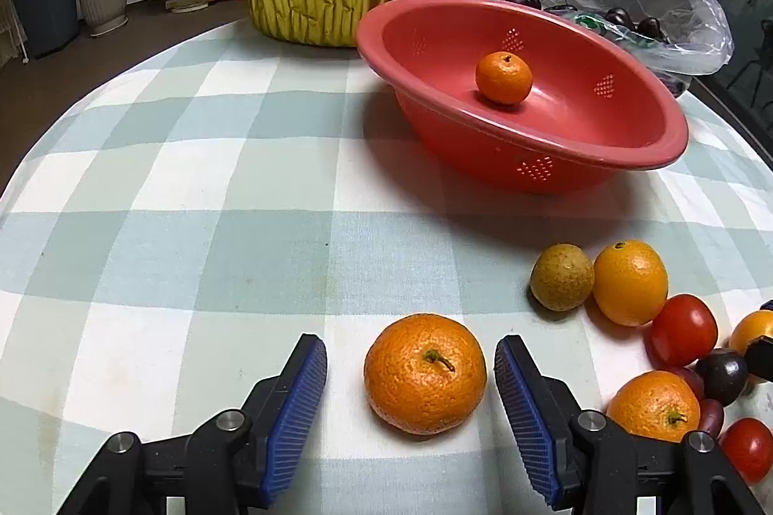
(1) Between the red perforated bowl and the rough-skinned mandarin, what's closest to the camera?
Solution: the rough-skinned mandarin
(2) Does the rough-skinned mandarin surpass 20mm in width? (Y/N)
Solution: Y
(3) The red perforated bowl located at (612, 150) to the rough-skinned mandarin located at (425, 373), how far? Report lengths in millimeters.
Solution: 112mm
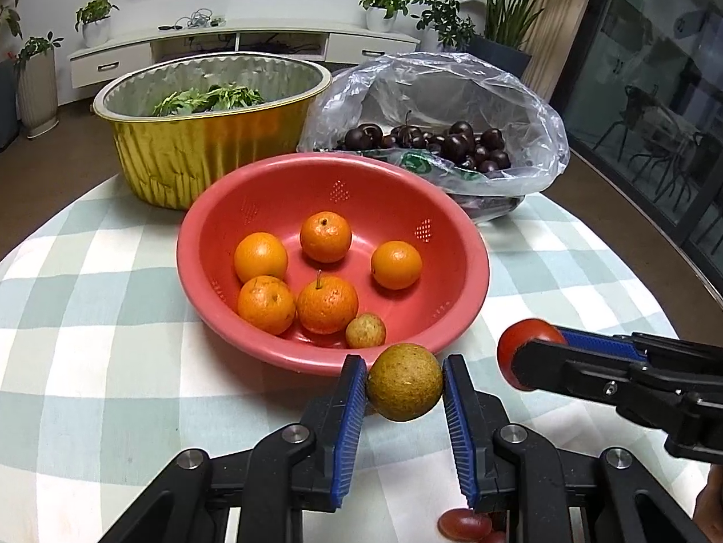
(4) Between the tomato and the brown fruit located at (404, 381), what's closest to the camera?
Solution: the brown fruit
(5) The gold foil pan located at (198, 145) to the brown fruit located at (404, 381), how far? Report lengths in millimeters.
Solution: 236mm
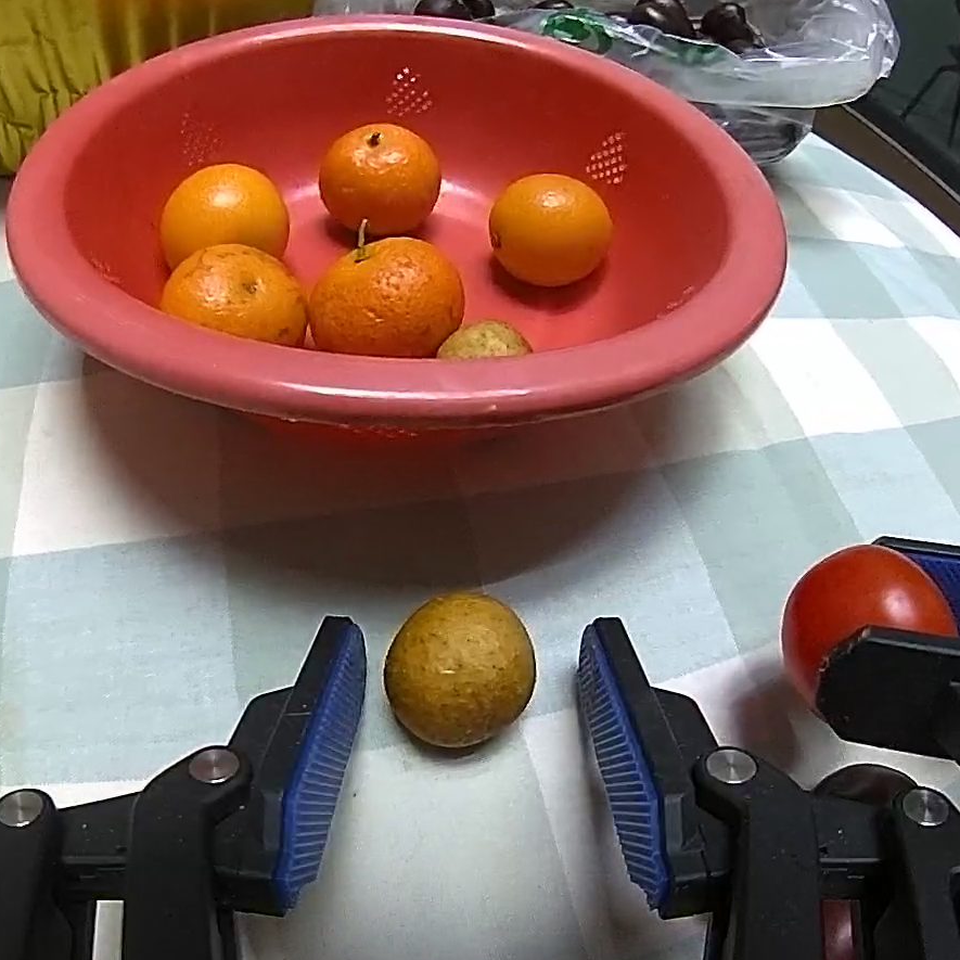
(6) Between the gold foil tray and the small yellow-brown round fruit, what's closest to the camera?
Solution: the small yellow-brown round fruit
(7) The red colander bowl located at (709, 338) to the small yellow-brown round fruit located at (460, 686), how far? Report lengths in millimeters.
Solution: 75mm
